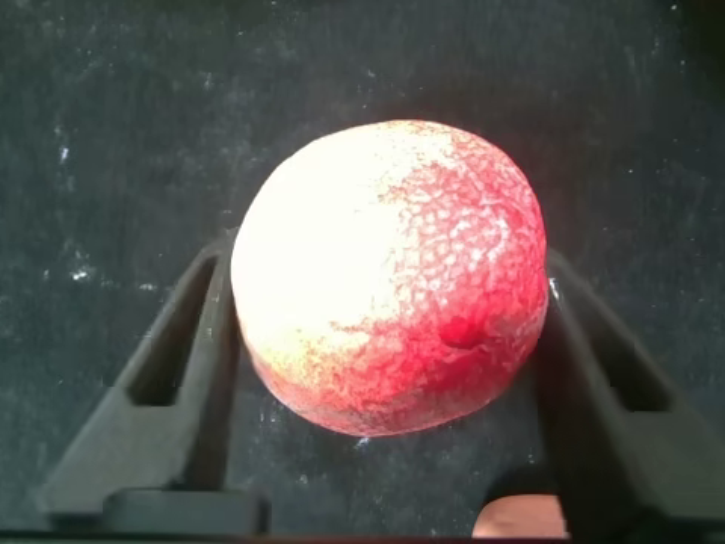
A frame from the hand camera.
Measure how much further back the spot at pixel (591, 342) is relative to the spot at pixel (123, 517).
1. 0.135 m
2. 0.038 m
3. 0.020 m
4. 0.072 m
2
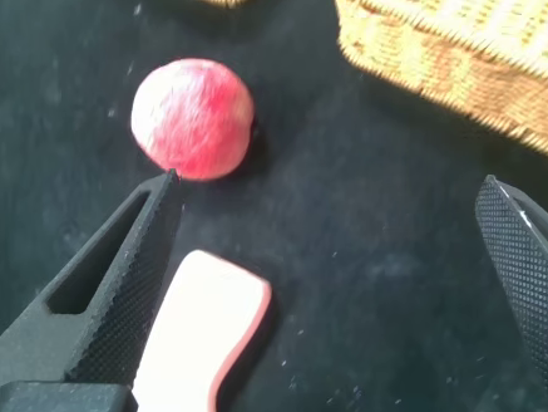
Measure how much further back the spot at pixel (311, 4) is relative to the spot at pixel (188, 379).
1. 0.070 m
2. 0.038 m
1
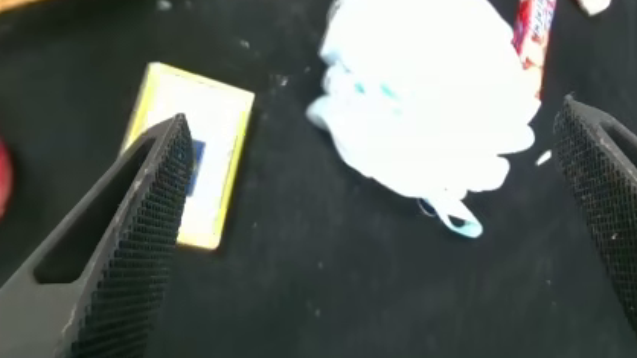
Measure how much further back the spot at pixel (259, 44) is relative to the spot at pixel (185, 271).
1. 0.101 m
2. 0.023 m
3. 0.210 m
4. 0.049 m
4
